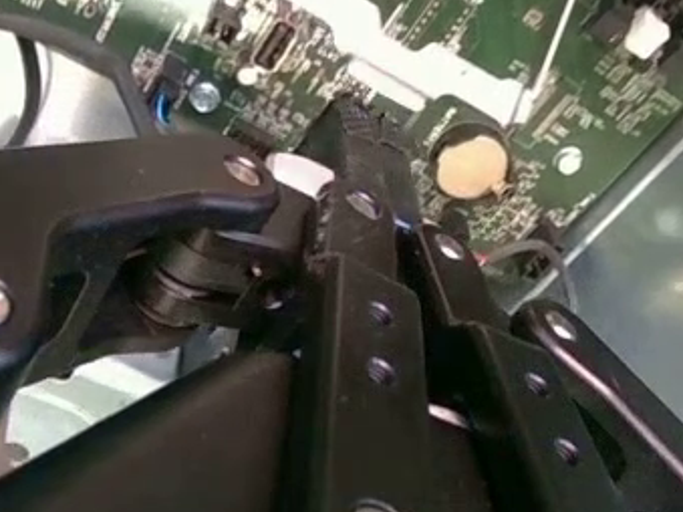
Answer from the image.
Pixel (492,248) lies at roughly 0.24 m from the camera.
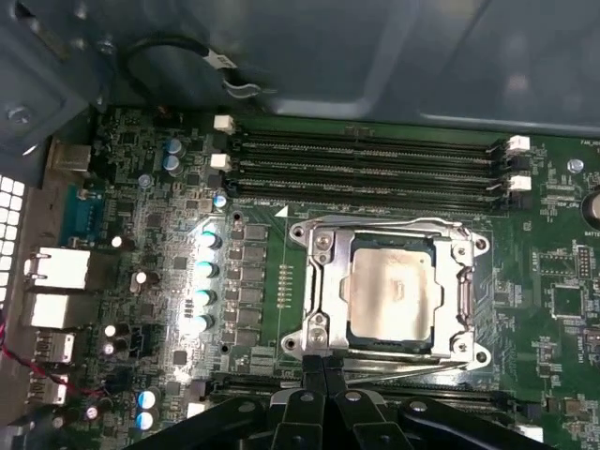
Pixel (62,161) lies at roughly 0.17 m from the camera.
